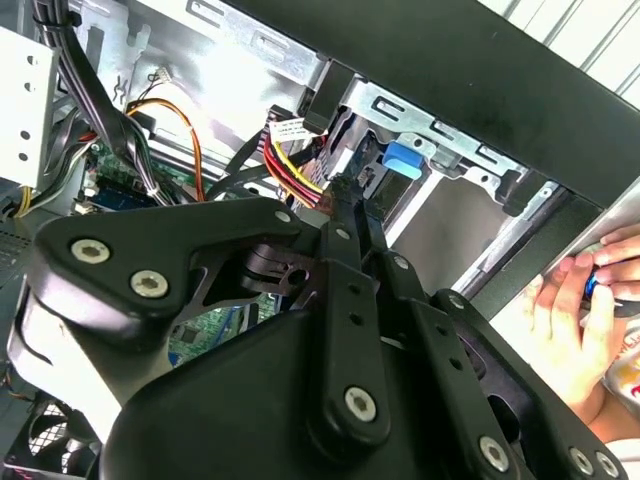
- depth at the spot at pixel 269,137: 0.17 metres
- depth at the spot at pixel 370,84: 0.14 metres
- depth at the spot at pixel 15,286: 0.30 metres
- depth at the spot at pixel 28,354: 0.07 metres
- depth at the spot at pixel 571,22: 0.28 metres
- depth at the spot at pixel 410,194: 0.18 metres
